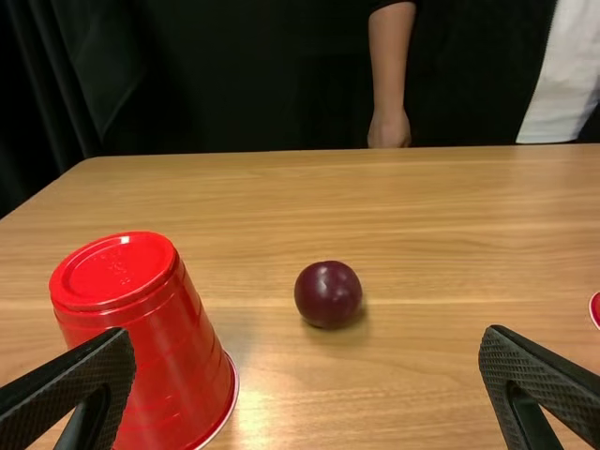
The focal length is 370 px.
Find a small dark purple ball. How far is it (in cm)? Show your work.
Pixel: (328, 291)
Endpoints: (294, 294), (362, 294)
Apparent size = 362 − 294 = 68 px
True size ≈ 5.2 cm
Distance from the camera = focal length × true size / apparent size = 370 × 5.2 / 68 = 28.3 cm
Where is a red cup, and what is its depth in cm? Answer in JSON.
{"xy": [127, 280], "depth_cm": 18.0}
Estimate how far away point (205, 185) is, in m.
0.52
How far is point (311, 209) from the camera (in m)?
0.45
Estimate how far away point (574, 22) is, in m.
0.53
